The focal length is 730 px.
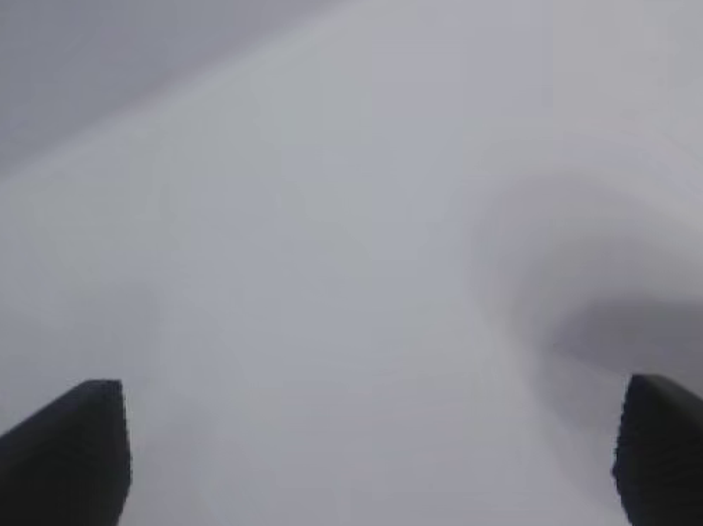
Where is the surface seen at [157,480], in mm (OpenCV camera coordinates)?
(-110, 124, 425)

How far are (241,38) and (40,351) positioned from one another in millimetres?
257

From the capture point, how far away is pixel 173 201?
0.50m

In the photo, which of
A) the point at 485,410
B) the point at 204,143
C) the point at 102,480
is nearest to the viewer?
the point at 102,480

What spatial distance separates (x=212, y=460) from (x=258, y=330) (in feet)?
0.26

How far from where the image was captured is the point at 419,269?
0.42 m

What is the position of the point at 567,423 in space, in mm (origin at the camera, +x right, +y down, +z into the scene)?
(109, 81, 367)

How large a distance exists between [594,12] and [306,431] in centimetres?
31.8

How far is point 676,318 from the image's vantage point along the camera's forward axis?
36.9 centimetres

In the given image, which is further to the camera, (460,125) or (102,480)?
(460,125)

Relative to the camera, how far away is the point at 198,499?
1.356 ft

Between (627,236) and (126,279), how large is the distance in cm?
31.3

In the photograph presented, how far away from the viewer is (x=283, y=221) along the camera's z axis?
0.47 metres

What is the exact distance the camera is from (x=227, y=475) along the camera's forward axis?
16.28 inches

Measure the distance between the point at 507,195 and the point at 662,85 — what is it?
0.11 metres

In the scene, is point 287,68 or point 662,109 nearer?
point 662,109

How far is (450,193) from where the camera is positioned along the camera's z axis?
0.44 meters

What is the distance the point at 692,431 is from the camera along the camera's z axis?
0.10 m

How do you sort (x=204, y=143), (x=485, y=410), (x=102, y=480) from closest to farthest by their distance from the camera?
(x=102, y=480), (x=485, y=410), (x=204, y=143)

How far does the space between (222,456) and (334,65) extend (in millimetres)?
272

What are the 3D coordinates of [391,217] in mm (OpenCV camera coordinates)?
(24, -28, 443)

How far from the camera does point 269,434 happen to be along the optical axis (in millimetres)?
415
